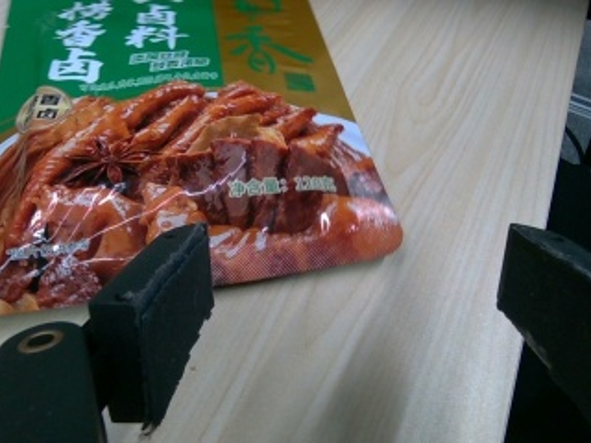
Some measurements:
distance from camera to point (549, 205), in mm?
171 mm
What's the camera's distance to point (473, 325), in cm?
14.0 cm
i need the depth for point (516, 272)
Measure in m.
0.089 m
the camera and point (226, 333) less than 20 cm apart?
yes
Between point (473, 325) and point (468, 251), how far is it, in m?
0.030 m
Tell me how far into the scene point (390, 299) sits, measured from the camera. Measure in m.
0.145 m
